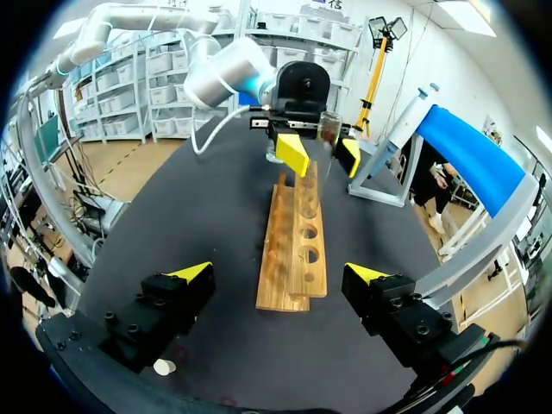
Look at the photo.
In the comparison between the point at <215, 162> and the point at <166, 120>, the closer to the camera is the point at <215, 162>.
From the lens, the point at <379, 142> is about 228.1 cm away.
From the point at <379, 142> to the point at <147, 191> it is 276.0 cm.
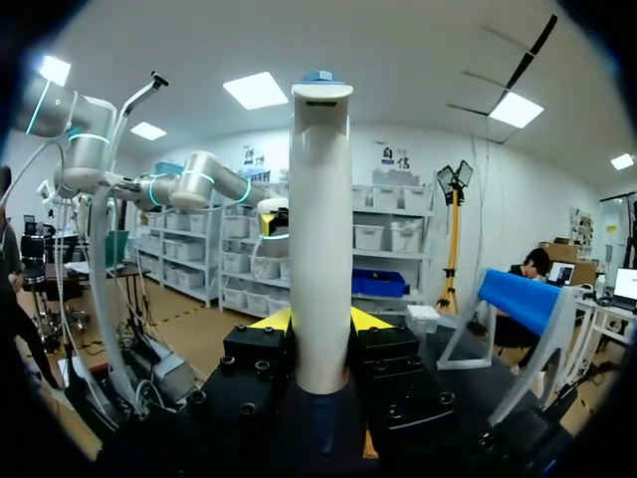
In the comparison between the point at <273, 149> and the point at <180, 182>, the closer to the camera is the point at <180, 182>.
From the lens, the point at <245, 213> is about 279.5 cm away.
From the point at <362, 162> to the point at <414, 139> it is 80.0 cm.
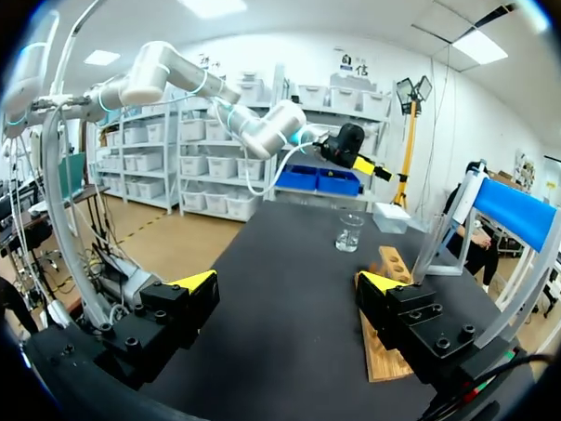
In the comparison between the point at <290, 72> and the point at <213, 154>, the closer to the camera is the point at <290, 72>.
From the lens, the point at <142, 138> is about 232.3 cm away.
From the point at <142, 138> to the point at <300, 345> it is 327.4 cm.
